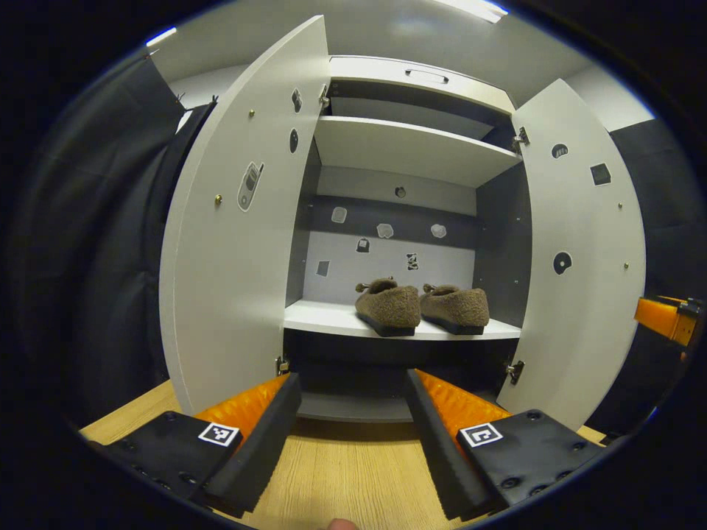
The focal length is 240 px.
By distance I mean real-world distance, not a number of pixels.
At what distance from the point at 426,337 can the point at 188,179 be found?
16.38 inches

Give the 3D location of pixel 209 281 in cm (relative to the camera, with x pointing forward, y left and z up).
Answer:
(17.1, 12.1, -1.5)

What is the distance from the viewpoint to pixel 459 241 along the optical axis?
70.4 cm

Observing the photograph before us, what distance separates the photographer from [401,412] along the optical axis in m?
0.400

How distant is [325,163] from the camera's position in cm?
68.9

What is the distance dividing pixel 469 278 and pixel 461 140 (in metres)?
0.486

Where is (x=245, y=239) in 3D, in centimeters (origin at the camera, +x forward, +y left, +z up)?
(23.1, 11.5, 3.1)

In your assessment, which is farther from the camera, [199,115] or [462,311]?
[199,115]

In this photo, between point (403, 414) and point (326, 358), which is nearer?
point (403, 414)

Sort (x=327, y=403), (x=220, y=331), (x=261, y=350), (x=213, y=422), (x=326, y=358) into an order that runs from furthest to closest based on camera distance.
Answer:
(x=326, y=358) > (x=327, y=403) > (x=261, y=350) > (x=220, y=331) > (x=213, y=422)

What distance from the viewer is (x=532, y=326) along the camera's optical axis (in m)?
0.369

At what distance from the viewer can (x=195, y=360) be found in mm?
144

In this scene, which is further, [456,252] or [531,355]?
[456,252]

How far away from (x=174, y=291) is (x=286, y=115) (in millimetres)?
296

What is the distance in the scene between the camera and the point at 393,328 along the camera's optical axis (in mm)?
381

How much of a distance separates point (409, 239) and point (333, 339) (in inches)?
16.05

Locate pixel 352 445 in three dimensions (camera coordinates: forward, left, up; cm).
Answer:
(39.7, 0.3, -48.1)

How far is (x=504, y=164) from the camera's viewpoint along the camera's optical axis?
1.608ft

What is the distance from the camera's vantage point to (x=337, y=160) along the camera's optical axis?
2.172 ft

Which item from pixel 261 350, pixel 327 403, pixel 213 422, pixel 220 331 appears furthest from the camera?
pixel 327 403

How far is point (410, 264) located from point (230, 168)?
607mm

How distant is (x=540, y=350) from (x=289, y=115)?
0.636m

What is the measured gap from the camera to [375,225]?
692mm
